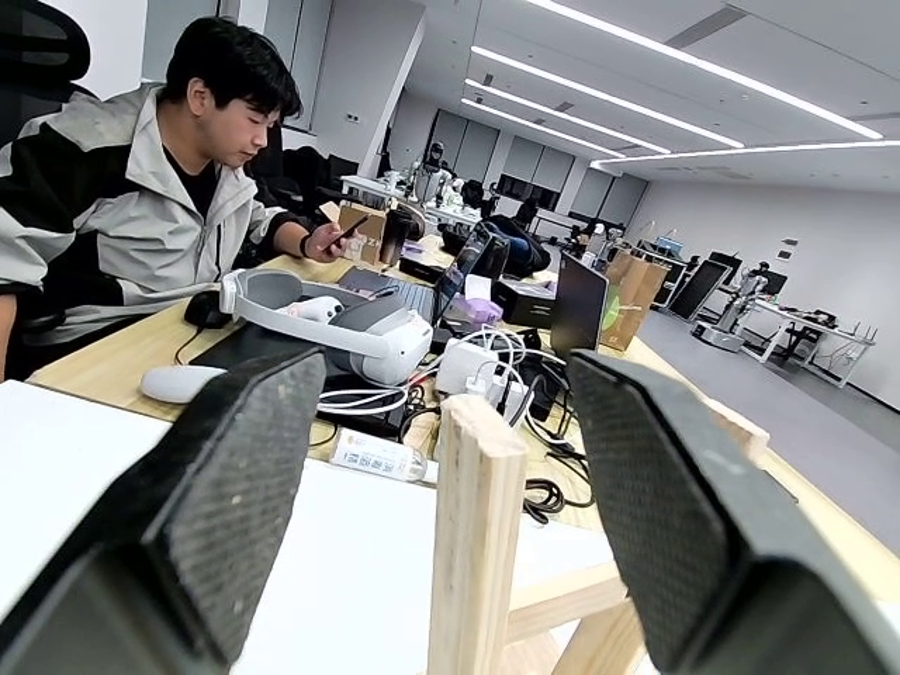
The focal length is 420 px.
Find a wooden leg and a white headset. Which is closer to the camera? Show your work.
Wooden leg: at (483, 457), depth ~ 11.1 cm
White headset: at (380, 338), depth ~ 52.9 cm
Compare the depths: 11.1 < 52.9
Closer to the camera: wooden leg
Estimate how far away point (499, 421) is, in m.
0.12
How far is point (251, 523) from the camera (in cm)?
6.7
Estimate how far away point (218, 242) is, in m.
0.96
